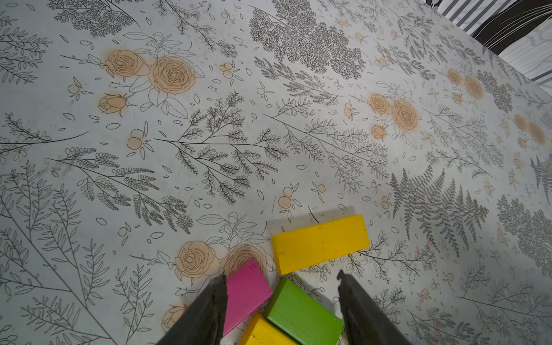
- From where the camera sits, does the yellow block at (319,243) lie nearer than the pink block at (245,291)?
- no
